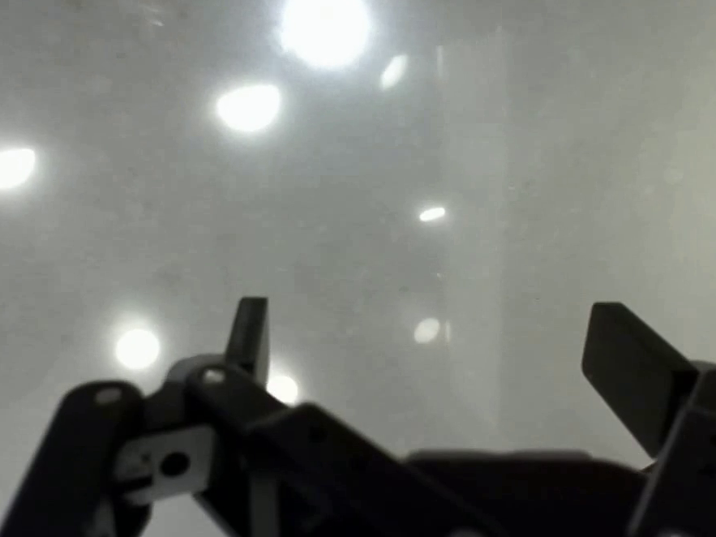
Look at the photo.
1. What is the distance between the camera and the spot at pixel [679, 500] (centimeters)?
7.9 centimeters.
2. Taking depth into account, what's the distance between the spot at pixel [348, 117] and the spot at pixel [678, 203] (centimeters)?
41.0 centimeters.
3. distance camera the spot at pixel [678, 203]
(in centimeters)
65.4 centimeters.
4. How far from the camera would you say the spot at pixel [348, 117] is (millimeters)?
439 millimeters.
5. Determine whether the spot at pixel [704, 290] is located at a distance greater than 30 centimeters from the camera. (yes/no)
Yes.
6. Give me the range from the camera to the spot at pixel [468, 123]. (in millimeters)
490 millimeters.
